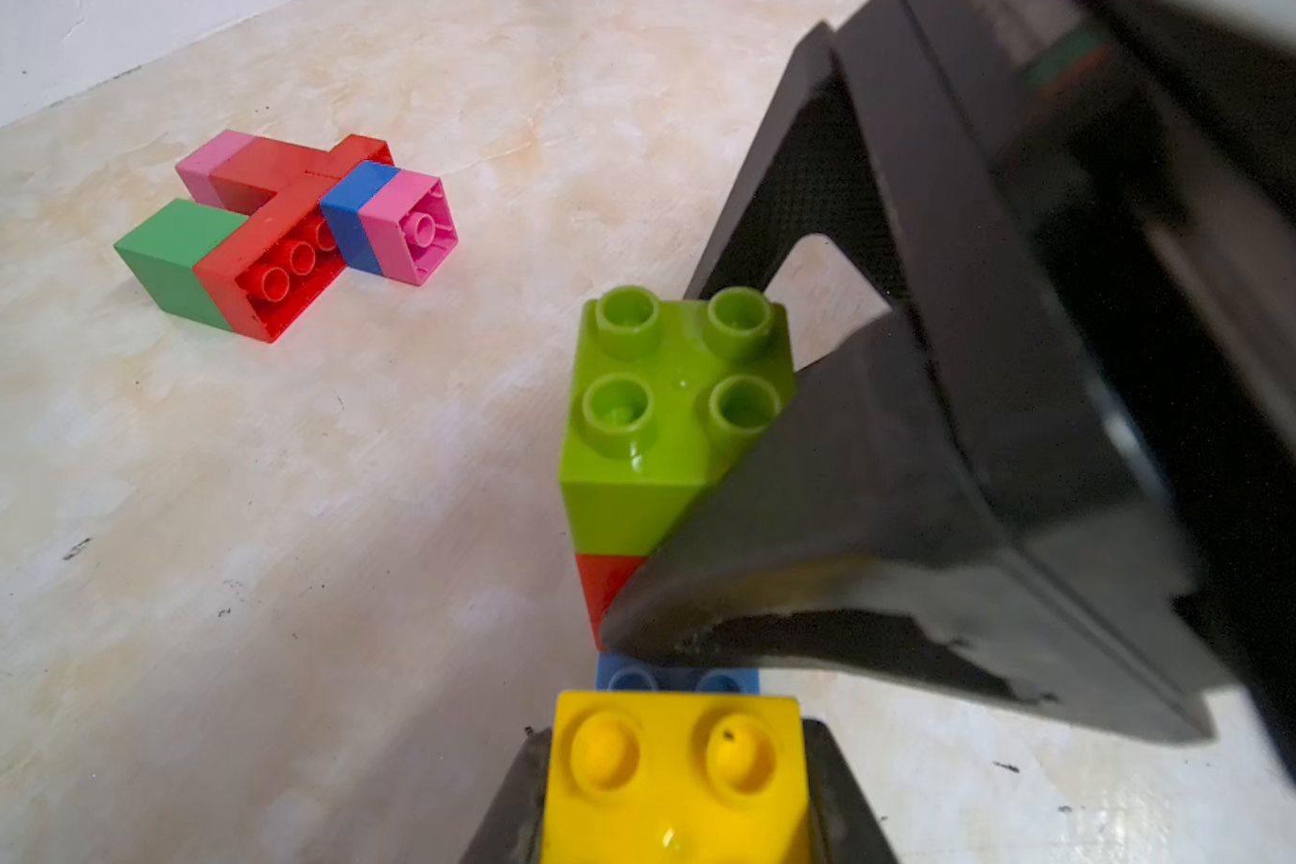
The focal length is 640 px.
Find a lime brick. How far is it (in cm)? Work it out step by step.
Position in the image: (684, 369)
Endpoints: (662, 538), (694, 301)
Size in pixels = √((694 - 662)² + (538 - 301)²) = 239 px
Actual size ≈ 3.2 cm
Distance from the camera = focal length × actual size / size in pixels = 640 × 3.2 / 239 = 8.6 cm
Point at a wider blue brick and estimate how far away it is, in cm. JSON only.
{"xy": [362, 184], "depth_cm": 26.5}
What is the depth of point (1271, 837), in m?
0.16
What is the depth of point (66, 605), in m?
0.19
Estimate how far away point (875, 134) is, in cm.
6.7
